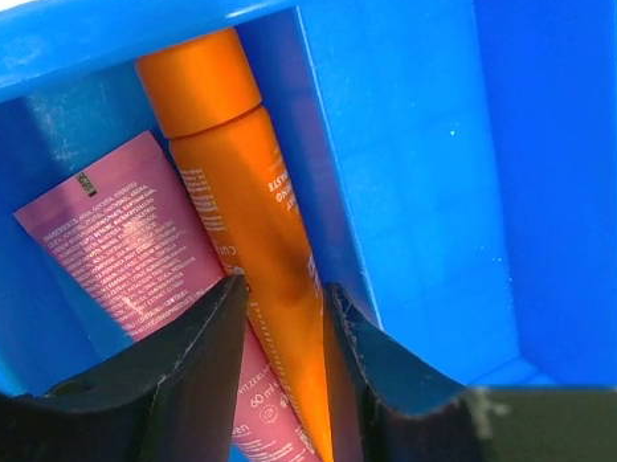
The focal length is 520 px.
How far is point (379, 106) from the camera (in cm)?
17.8
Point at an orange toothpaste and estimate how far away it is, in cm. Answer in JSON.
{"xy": [200, 85], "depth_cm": 12.8}
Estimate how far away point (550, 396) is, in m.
0.03
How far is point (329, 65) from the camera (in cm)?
16.8
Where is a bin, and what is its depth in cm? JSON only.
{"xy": [491, 82], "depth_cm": 18.5}
